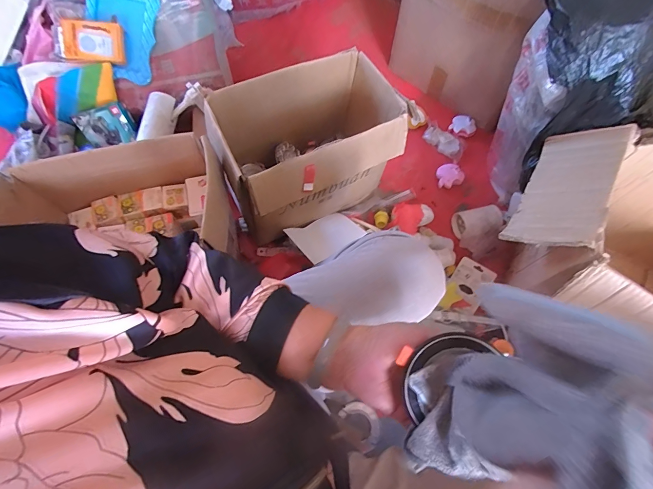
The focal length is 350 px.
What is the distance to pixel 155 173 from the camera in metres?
0.703

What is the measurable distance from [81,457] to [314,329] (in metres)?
0.192

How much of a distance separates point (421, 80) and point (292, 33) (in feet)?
1.646

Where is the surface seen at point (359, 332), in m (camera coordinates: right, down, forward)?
(0.030, 0.081, 0.320)

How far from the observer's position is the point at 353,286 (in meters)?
0.431

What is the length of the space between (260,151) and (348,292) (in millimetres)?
559

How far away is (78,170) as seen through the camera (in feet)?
2.077

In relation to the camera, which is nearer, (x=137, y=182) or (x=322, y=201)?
(x=137, y=182)

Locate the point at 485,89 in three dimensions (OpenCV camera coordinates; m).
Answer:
(0.452, -0.441, 0.994)

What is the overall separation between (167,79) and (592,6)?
3.057 feet

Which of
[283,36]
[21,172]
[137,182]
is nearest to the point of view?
[21,172]

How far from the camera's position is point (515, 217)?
2.232 ft

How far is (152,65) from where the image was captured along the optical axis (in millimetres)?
912

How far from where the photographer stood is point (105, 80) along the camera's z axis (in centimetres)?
90.6

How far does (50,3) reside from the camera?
35.31 inches

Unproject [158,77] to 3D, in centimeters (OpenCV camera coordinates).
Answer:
(-44.6, -44.2, 92.4)

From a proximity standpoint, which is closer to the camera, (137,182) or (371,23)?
(137,182)

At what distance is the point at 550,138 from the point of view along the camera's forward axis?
2.441 feet

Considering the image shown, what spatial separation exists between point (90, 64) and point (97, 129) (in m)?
0.157

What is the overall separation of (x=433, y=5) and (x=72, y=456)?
1.084m

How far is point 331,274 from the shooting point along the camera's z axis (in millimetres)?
452

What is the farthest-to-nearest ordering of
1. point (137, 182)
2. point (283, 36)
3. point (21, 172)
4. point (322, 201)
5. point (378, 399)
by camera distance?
1. point (283, 36)
2. point (322, 201)
3. point (137, 182)
4. point (21, 172)
5. point (378, 399)
